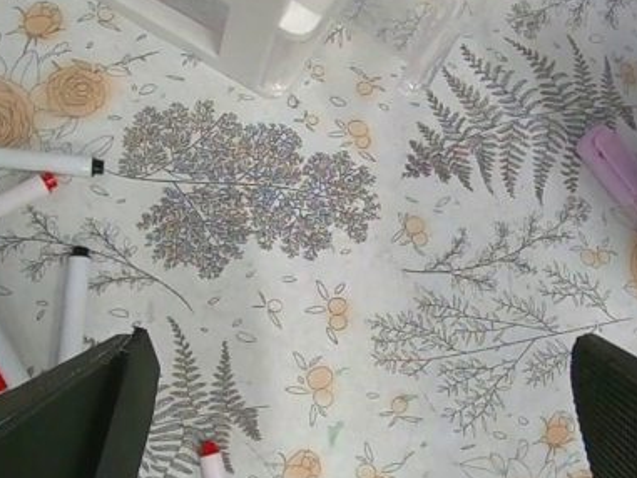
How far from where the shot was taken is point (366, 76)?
15.50 inches

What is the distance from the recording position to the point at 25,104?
1.154 feet

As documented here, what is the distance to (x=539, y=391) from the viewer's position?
0.38m

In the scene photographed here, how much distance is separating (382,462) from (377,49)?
0.722 ft

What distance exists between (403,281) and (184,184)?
12.1 centimetres

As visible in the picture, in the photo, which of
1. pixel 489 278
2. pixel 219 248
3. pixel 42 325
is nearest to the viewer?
pixel 42 325

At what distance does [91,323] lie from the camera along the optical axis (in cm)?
33.7

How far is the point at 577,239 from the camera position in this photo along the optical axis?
15.77 inches

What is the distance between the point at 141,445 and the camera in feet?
0.47

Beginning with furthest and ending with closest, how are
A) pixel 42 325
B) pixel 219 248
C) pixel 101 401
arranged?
pixel 219 248 > pixel 42 325 > pixel 101 401

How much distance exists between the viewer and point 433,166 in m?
0.39

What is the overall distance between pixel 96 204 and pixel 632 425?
0.944 ft

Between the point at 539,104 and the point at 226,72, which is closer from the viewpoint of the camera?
the point at 226,72

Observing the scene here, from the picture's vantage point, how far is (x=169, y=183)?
35.8cm

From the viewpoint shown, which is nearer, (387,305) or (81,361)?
(81,361)

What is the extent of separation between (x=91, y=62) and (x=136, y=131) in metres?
0.04

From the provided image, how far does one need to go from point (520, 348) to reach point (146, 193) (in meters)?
0.21

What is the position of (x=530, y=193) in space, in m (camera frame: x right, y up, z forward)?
(0.121, 0.026, 0.400)

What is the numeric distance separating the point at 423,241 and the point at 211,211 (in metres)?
0.11

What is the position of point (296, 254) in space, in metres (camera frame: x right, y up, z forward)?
(-0.010, -0.008, 0.364)

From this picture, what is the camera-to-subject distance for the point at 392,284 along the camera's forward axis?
372mm

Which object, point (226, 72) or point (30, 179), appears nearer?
point (30, 179)

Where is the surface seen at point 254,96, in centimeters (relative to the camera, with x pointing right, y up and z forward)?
(-3.2, 7.4, 37.8)
